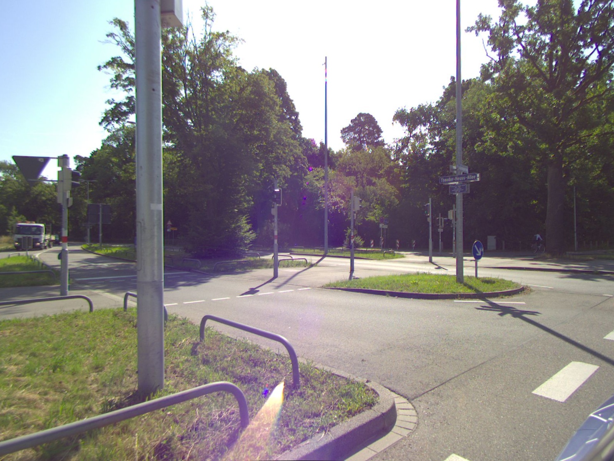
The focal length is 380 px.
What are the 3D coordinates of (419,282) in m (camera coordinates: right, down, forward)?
(3.16, 1.42, 10.83)

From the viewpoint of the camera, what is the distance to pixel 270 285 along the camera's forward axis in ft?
38.6

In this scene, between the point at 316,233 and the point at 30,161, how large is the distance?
164 feet

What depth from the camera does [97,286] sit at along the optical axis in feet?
37.8

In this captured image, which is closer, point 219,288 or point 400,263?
point 219,288

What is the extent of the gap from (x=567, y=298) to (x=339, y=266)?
432 inches

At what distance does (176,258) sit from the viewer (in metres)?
22.0

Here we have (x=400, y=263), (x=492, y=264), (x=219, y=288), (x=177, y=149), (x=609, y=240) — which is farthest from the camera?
(x=609, y=240)

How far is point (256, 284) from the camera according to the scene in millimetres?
11924

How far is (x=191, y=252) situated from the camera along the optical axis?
2292cm

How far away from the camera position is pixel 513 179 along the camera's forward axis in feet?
118

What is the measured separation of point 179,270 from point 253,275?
15.4ft

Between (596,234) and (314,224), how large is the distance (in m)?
34.5

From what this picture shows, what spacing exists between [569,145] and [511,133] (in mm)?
3108

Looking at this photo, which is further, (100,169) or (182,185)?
(100,169)

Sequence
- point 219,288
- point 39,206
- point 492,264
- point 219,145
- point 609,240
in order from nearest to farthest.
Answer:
point 219,288, point 492,264, point 219,145, point 609,240, point 39,206

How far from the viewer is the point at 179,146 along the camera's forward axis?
22746 mm

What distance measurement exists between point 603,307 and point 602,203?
50.0 metres

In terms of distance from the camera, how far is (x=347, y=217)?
5395cm

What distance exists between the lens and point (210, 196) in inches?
842

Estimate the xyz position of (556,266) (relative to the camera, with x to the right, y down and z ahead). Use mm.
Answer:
(10696, 1485, 16670)

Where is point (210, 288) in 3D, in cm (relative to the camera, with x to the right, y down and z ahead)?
(-281, 161, 1097)

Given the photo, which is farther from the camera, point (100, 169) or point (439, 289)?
point (100, 169)
